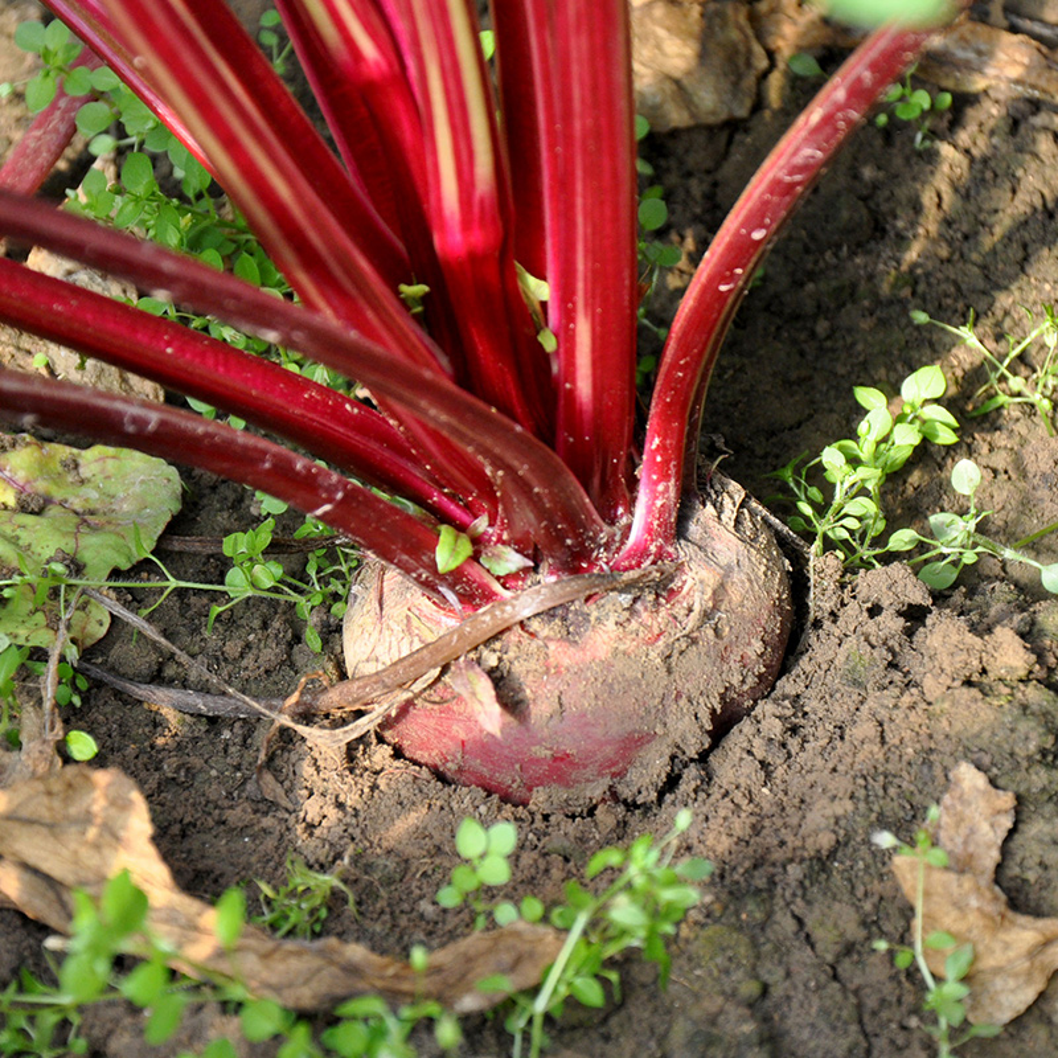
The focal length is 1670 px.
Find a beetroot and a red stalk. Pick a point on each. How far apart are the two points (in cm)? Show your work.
Beetroot: at (591, 671), depth ≈ 35.0 cm
Red stalk: at (737, 277), depth ≈ 33.2 cm
Offset in the image plane ≈ 8.5 cm
Depth offset = 35.0 - 33.2 = 1.8 cm
Straight-line distance = sqrt(offset in the image plane^2 + depth offset^2) = sqrt(8.5^2 + 1.8^2) = 8.7 cm
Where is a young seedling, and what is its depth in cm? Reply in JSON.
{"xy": [866, 470], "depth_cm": 38.0}
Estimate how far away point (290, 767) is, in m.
0.373
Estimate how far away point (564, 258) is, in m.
0.329
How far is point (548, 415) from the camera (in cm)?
36.2
